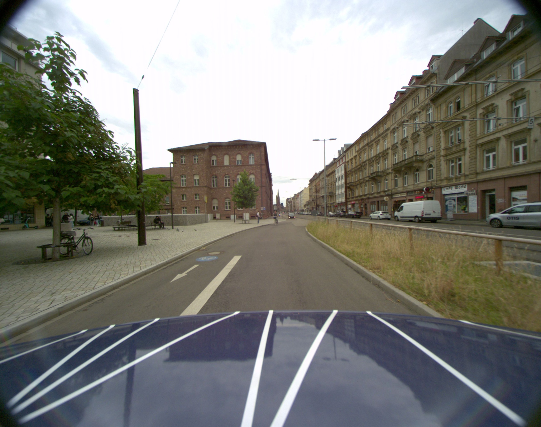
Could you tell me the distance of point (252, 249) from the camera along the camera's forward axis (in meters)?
8.92

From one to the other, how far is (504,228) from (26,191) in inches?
988

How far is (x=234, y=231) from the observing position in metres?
17.1

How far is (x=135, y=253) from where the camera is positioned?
8219 millimetres

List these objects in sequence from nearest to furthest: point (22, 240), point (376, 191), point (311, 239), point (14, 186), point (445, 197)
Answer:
1. point (14, 186)
2. point (311, 239)
3. point (22, 240)
4. point (445, 197)
5. point (376, 191)

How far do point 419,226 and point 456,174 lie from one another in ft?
39.3

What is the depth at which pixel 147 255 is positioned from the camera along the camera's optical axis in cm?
761

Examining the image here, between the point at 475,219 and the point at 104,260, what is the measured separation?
30204 millimetres

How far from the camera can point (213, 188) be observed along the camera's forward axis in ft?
138

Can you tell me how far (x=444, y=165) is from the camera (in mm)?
23147

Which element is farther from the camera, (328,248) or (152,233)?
(152,233)

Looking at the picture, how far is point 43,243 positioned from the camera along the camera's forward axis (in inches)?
443

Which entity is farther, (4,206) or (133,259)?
(133,259)

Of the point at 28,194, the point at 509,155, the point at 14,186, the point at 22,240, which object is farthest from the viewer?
the point at 509,155

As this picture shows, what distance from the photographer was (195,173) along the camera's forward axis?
39.5 metres

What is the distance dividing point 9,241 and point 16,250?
4785mm

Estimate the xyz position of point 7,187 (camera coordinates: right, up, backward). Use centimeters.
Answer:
(-675, 71, -485)

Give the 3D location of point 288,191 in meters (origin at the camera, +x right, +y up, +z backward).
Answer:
(7.06, 10.18, -79.63)

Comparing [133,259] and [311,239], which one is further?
[311,239]

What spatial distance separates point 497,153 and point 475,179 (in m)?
2.79

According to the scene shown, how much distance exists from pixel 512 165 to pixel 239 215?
3821 cm

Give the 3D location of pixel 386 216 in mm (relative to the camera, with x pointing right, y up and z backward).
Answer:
(17528, -101, -28929)

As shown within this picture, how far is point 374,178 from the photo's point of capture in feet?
128
